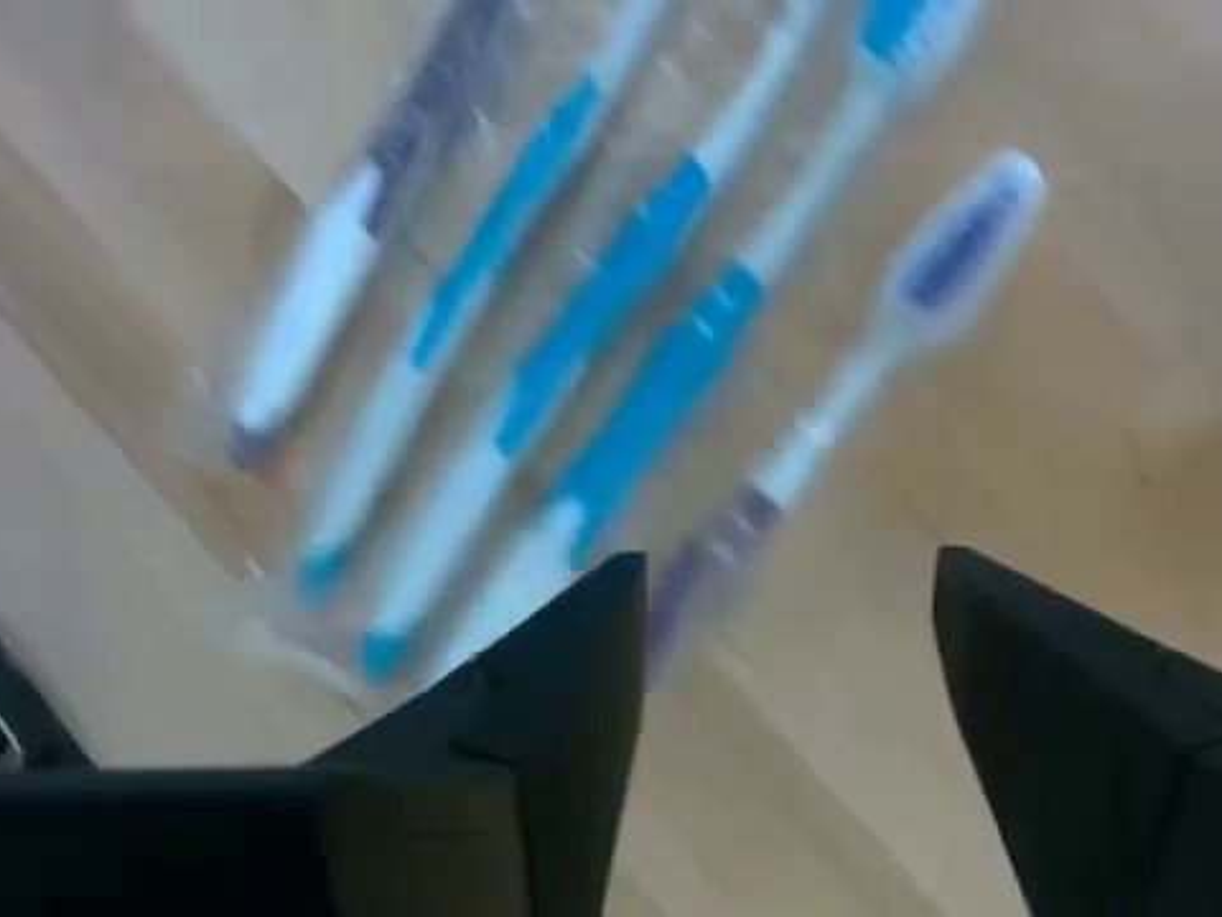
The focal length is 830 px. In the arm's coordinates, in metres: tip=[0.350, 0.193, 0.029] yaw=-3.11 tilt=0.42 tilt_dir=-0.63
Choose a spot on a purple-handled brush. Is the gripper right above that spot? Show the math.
Purple-handled brush: pixel (899, 291)
Spot straight below the gripper: (869, 528)
Gap right in the picture ~ 0.004 m
Gap up in the picture ~ 0.042 m
Picture right, in the arm's axes = (cos(yaw), sin(yaw)) = (cos(-3.11), sin(-3.11)) = (-1.000, -0.032)
Picture up, in the arm's axes = (-sin(yaw), cos(yaw)) = (0.032, -1.000)
Move = gap right * picture right + gap up * picture up = 0.004 * (-1.000, -0.032) + 0.042 * (0.032, -1.000) = (-0.003, -0.042) m
New position = tip + move = (0.350, 0.193) + (-0.003, -0.042) = (0.347, 0.151) m
Length of the move = sqrt((-0.003)**2 + (-0.042)**2) = 0.042 m
Lined up (within 0.02 m)? 0.042 >= 0.02, so no
